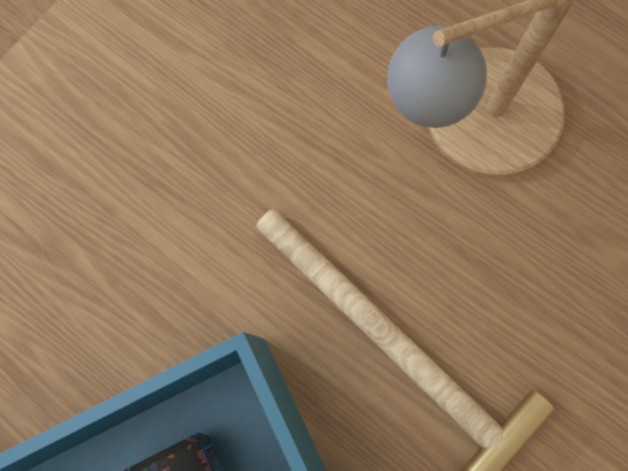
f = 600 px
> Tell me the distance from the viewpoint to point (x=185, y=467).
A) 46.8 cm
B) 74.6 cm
A)
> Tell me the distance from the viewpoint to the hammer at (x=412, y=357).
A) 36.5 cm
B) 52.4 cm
B)
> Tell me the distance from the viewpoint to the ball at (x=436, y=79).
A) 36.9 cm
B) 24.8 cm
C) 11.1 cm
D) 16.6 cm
A)
